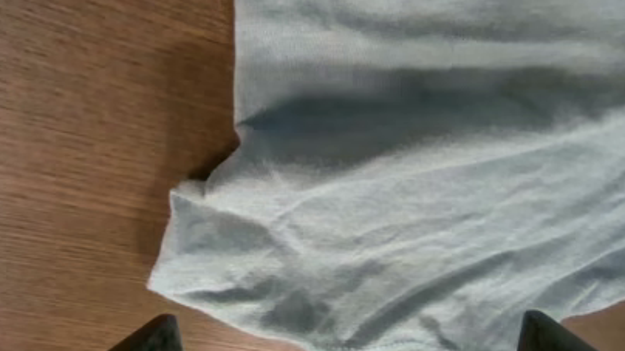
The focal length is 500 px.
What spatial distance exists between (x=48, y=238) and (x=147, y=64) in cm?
6.3

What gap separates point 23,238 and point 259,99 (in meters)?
0.08

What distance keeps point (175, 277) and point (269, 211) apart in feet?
0.11

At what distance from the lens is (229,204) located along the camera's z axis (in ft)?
0.46

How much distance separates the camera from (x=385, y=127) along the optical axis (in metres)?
0.13

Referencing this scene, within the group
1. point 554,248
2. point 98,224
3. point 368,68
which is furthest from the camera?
point 554,248

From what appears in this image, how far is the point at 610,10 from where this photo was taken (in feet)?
0.41

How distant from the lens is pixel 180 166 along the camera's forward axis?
13.9 centimetres

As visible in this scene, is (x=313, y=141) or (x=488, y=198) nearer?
(x=313, y=141)

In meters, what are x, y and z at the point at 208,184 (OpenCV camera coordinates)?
(-0.027, 0.002, 0.134)

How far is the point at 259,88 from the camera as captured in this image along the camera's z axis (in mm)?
127

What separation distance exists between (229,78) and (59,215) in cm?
6.3

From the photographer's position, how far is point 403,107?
13.2 centimetres

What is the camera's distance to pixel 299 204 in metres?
0.15

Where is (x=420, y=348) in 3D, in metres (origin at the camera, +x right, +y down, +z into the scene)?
(0.041, 0.065, 0.187)

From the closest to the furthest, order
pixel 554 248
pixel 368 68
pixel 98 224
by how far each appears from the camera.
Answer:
pixel 368 68 < pixel 98 224 < pixel 554 248

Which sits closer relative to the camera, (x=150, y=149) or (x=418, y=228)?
(x=150, y=149)

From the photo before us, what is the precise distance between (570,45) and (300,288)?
0.11m

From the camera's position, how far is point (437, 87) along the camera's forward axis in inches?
5.18

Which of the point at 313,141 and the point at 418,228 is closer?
the point at 313,141

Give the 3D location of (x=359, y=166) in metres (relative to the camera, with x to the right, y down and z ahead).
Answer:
(0.012, -0.002, 0.128)

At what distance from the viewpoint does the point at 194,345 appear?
0.19 meters

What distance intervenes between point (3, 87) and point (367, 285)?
0.388 ft
